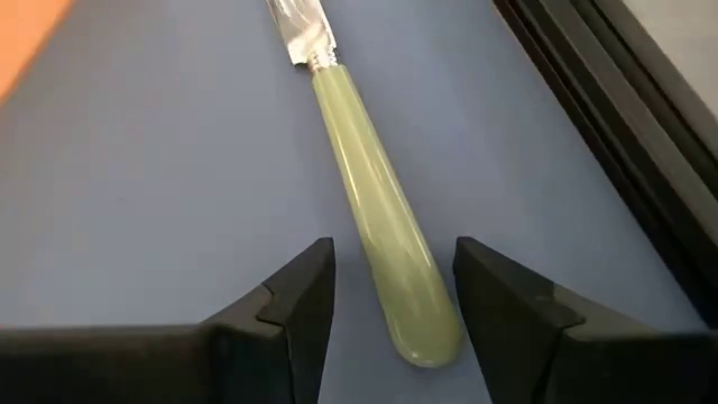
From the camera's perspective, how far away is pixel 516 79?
0.12 metres

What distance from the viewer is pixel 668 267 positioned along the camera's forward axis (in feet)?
0.33

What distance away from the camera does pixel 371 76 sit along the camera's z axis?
0.13 metres

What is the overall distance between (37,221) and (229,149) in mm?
80

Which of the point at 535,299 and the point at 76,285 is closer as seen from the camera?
the point at 535,299

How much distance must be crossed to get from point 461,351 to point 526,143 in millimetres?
68

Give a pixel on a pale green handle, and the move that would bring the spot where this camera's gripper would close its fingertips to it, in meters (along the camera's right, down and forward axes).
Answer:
(381, 213), offset (-0.003, -0.014, 0.001)

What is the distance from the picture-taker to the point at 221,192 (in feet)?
0.42

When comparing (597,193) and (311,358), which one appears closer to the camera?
(311,358)

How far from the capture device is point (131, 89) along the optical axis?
0.15m

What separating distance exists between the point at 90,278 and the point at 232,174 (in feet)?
0.20

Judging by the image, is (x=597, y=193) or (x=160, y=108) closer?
(x=597, y=193)

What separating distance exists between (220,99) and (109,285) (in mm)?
78

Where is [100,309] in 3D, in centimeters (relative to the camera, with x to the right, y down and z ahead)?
(-8.8, 3.7, 12.4)

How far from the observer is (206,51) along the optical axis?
147mm

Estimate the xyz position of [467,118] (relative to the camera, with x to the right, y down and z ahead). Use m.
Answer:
(0.037, -0.028, 0.122)

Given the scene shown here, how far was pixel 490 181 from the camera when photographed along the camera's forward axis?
115mm

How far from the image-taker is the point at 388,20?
13.8 cm
